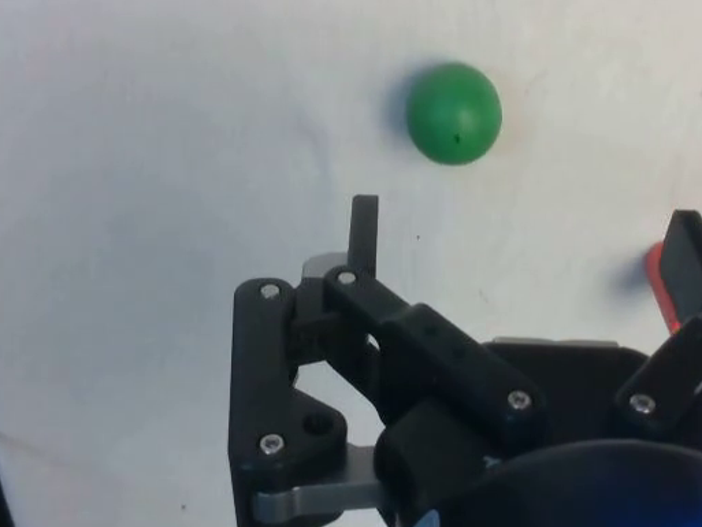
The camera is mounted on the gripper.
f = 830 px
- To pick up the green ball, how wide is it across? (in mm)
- Something like 43mm.
